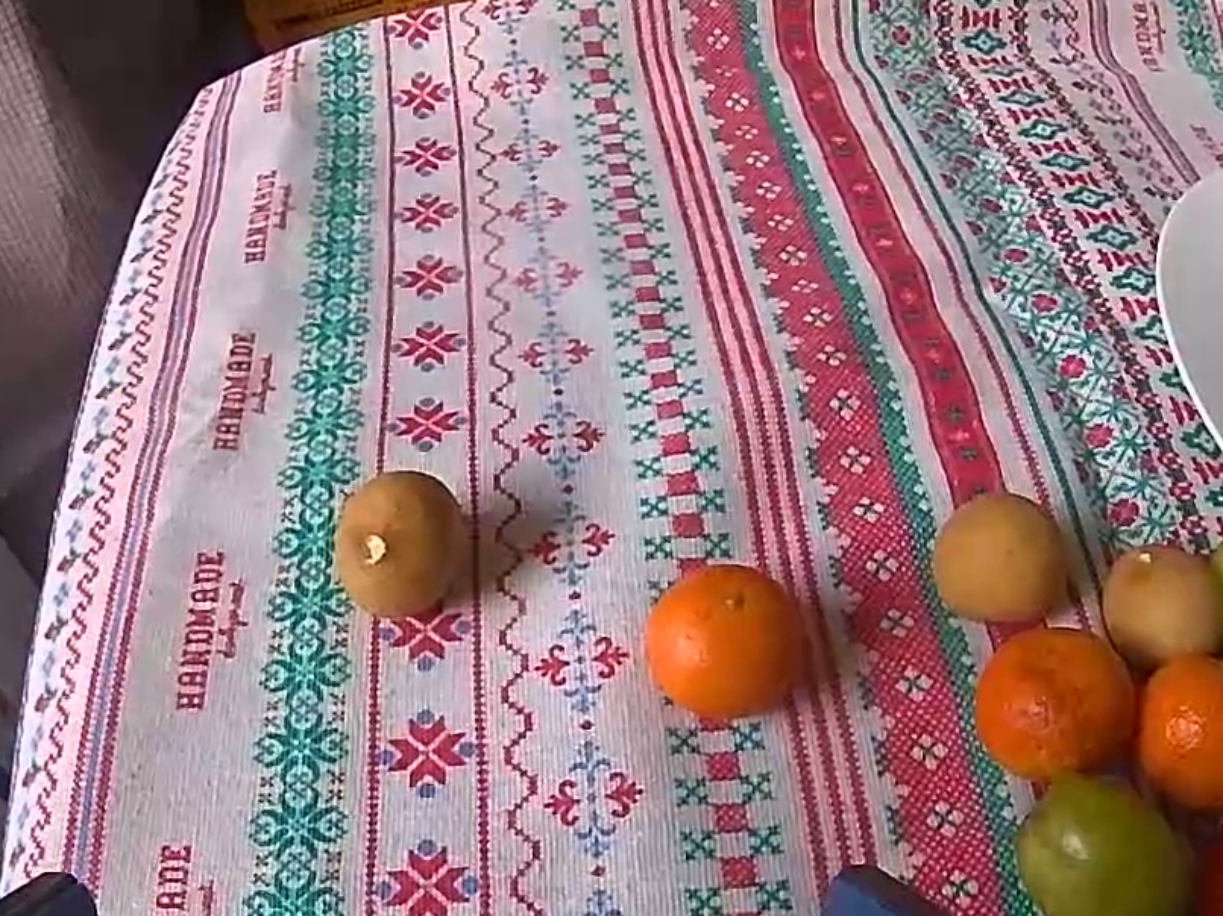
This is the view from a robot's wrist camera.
Say the depth of the green fruit at pixel column 1100, row 859. In mm, please. Approximately 172 mm.
Which has the larger distance to the camera, the small brown round fruit at pixel column 401, row 543 or the orange at pixel column 1058, row 701? The small brown round fruit.
Not the length, the width: how wide is the small brown round fruit at pixel column 401, row 543 in mm? Approximately 27 mm.
